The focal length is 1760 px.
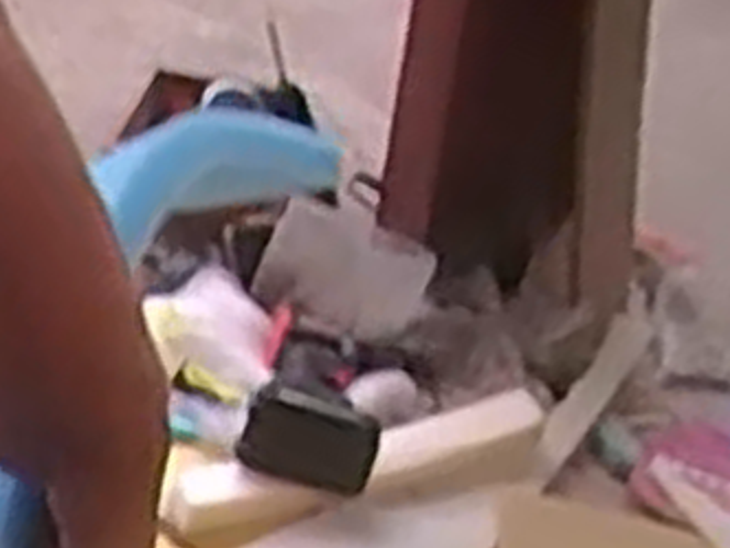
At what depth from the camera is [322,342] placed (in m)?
1.59

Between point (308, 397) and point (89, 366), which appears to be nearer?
point (89, 366)

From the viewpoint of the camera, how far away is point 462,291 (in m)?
1.64

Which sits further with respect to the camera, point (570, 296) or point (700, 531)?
point (570, 296)

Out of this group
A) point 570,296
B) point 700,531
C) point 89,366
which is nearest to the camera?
point 89,366

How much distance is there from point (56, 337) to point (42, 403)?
1.7 cm

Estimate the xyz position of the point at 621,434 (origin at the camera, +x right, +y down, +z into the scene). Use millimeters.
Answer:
(222, 140, 1574)

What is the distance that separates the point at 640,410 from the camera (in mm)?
1635

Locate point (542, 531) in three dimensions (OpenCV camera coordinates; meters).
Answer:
(0.142, 0.208, 1.448)

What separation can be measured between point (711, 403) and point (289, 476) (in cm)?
42.4

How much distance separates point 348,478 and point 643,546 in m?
0.24

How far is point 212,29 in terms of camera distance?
215.9cm

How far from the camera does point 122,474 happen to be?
1.411 ft

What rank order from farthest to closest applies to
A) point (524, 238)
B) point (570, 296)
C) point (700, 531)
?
point (524, 238), point (570, 296), point (700, 531)

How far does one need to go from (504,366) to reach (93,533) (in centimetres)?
115.6

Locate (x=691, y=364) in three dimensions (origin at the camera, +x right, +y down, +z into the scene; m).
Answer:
(0.297, 0.083, 1.664)

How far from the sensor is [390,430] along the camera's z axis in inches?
59.30

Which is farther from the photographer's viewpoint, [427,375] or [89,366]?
[427,375]

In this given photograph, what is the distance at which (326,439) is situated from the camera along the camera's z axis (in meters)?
1.47

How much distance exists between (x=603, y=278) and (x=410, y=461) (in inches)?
9.71

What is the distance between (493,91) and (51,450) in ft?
4.26

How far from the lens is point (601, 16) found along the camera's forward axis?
1.51 meters

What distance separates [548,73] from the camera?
5.321 ft
